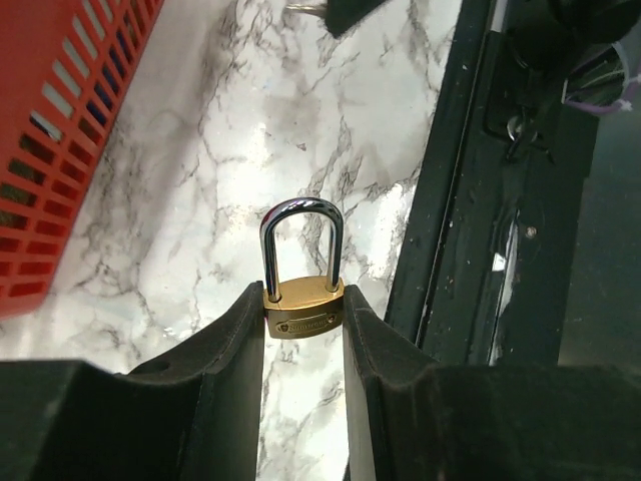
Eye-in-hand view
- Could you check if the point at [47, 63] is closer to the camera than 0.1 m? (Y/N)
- N
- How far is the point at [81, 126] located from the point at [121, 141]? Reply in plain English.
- Taking depth into account, the point at [81, 126] and the point at [121, 141] are 0.051 m apart.
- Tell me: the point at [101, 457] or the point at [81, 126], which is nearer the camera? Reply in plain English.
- Comparing how far the point at [101, 457] and the point at [81, 126] are from the camera, the nearer is the point at [101, 457].
